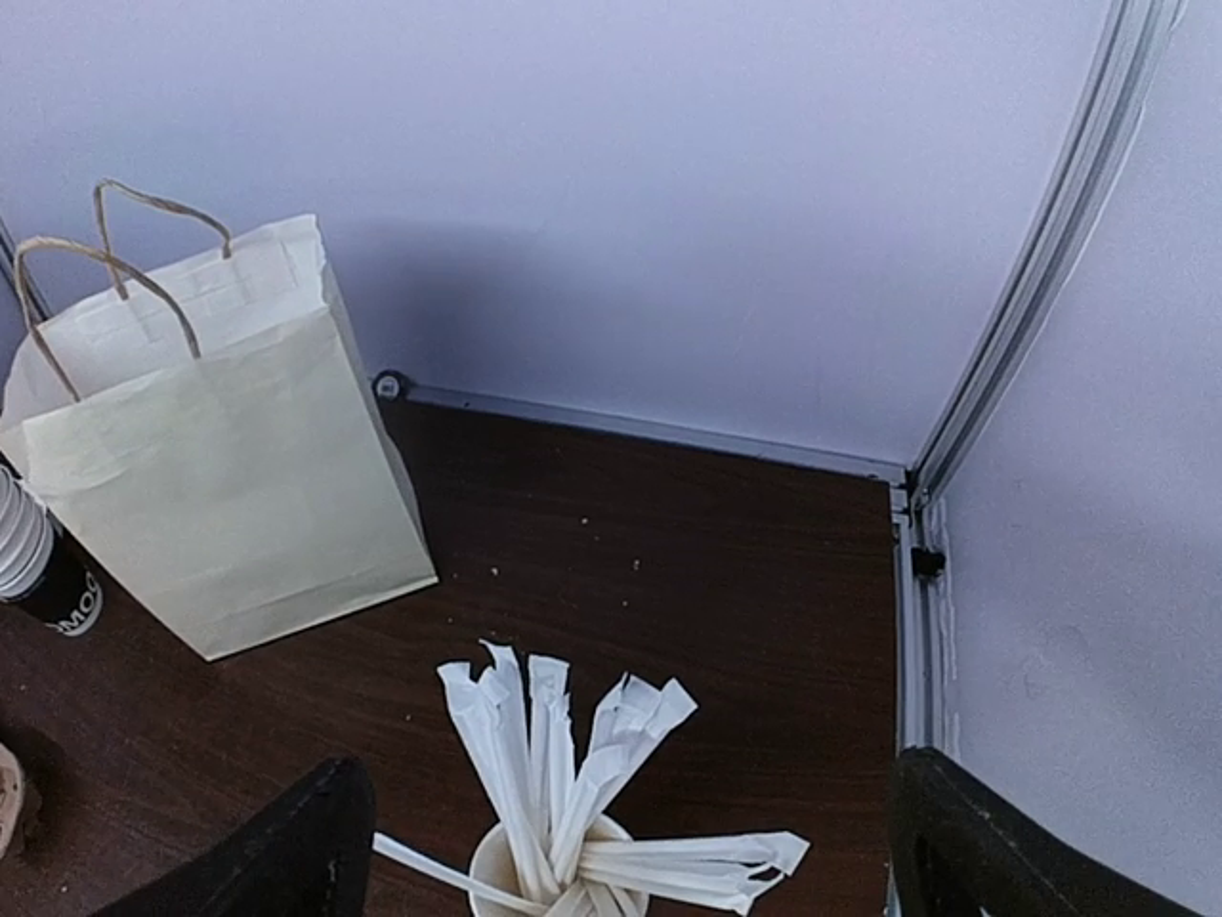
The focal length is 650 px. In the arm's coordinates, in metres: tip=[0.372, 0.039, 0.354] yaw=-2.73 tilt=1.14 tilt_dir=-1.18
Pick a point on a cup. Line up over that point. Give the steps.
Cup: pixel (493, 870)
Going straight down, the gripper lands at: (612, 888)
Gap right in the image ≈ -0.061 m
Gap up in the image ≈ 0.008 m
Image right, in the arm's axes = (cos(yaw), sin(yaw)) = (cos(-2.73), sin(-2.73)) = (-0.916, -0.400)
Image up, in the arm's axes = (-sin(yaw), cos(yaw)) = (0.400, -0.916)
Move = gap right × image right + gap up × image up = -0.061 × (-0.916, -0.400) + 0.008 × (0.400, -0.916) = (0.059, 0.017) m
New position = tip + move = (0.372, 0.039) + (0.059, 0.017) = (0.431, 0.056) m
Length of the move = √(0.059² + 0.017²) = 0.061 m
Lined up before moving (within 0.02 m)? 0.061 ≥ 0.02, so no
